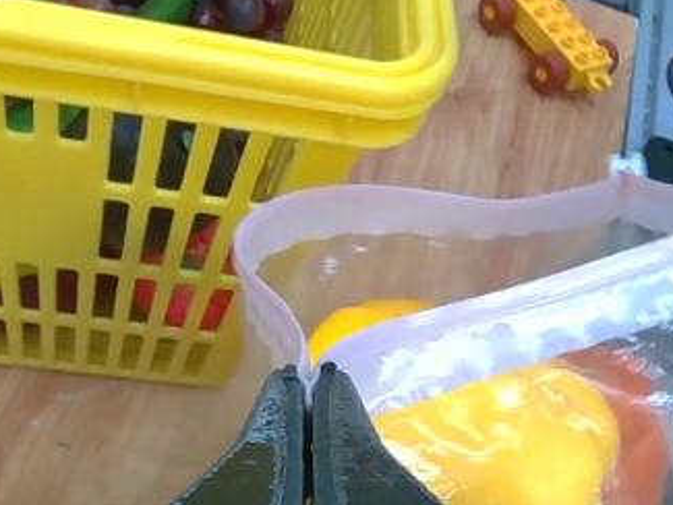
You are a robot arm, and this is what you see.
What's the distance to pixel (597, 58) from the camera position in centimetres? Just the number. Answer: 61.4
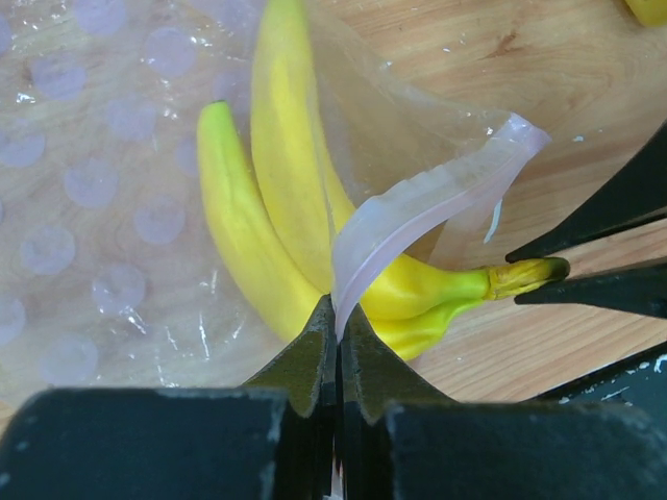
What's the distance to pixel (623, 174) from the camera position in centimetres? Just the number. Answer: 14.9
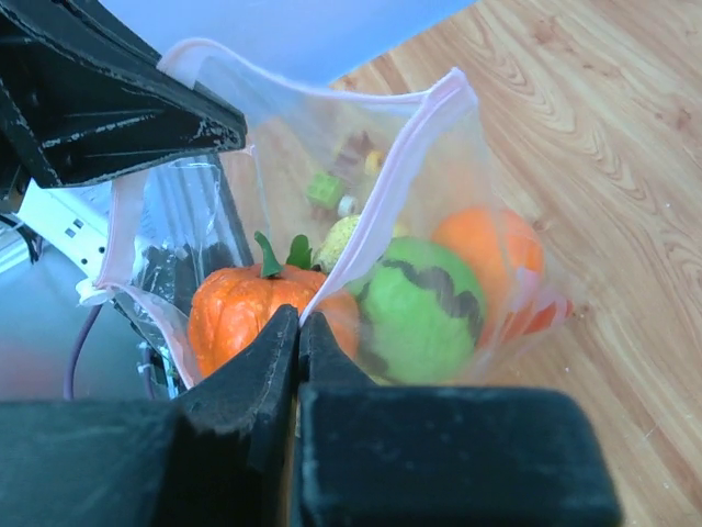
What's the distance to pixel (91, 264) from the camera position in centimetres? Just the number. Answer: 38.7
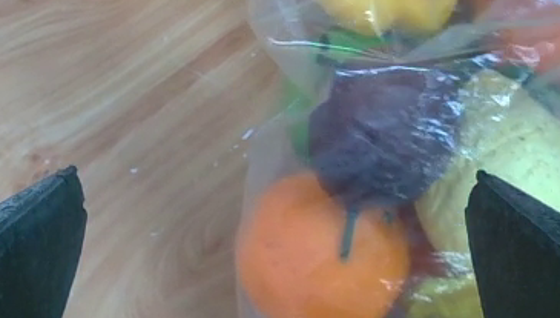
What's the distance to pixel (339, 180) from the camera position in centimetres? Just the number. Answer: 26.2
